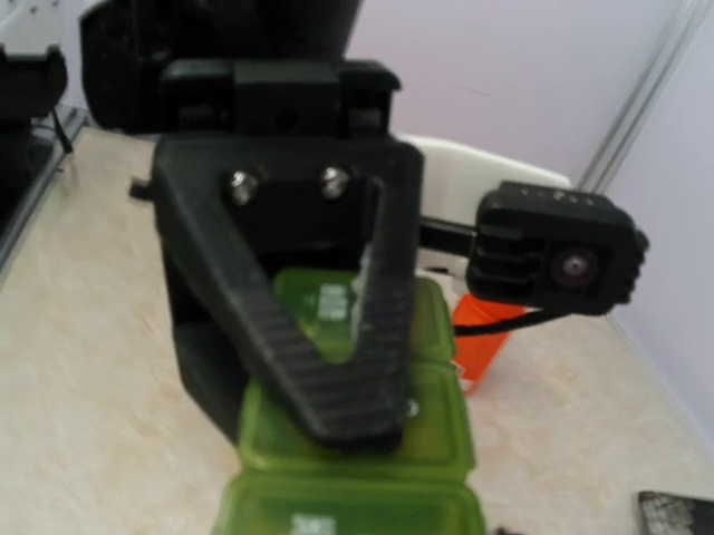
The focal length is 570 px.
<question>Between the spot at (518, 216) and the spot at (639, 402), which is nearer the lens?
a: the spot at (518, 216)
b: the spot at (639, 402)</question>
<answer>a: the spot at (518, 216)</answer>
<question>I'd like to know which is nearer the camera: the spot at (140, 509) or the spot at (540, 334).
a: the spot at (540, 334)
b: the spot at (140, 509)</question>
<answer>b: the spot at (140, 509)</answer>
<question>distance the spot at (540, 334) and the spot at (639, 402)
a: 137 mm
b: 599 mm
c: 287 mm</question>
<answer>a: 137 mm</answer>
